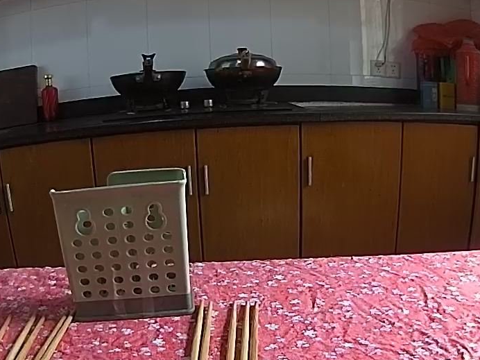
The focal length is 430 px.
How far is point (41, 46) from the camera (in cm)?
178.6
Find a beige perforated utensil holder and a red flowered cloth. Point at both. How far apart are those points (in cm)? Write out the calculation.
Beige perforated utensil holder: pixel (129, 252), depth ~ 41.6 cm
Red flowered cloth: pixel (456, 348), depth ~ 36.4 cm
Difference across the image ~ 32.8 cm
Depth difference = 41.6 - 36.4 = 5.2 cm
Total distance = sqrt(difference across the image**2 + depth difference**2) = sqrt(32.8**2 + 5.2**2) = 33.2 cm
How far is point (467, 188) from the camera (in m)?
1.676
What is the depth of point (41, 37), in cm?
177.1
